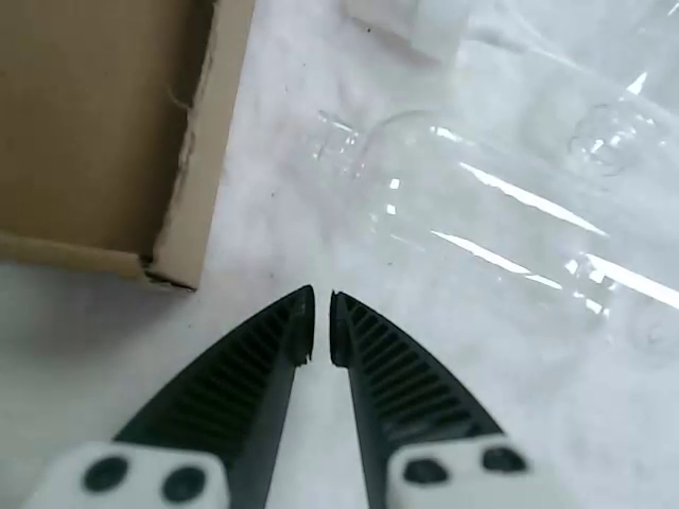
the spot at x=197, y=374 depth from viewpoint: 10.0 cm.
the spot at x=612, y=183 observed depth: 16.3 cm.
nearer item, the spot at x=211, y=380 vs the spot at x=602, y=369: The spot at x=211, y=380.
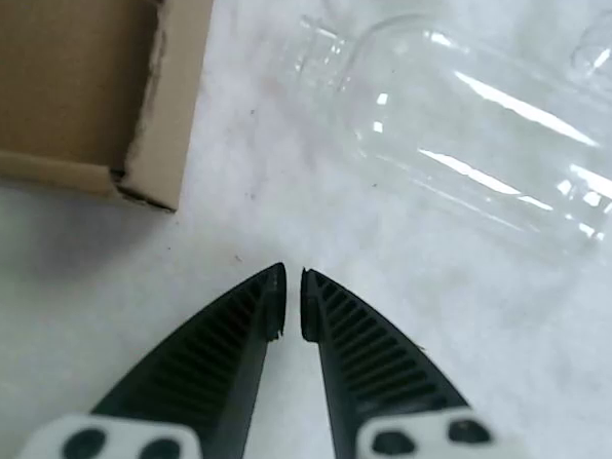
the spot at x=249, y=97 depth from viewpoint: 17.1 cm.
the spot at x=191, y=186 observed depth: 16.8 cm.
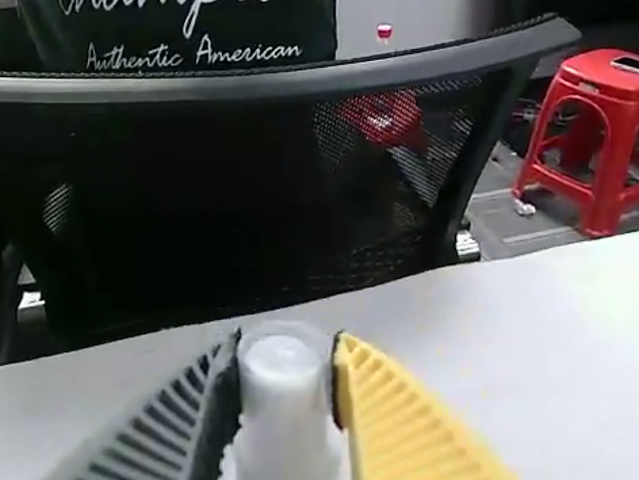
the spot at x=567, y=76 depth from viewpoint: 140.1 cm.
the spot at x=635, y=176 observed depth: 147.1 cm.
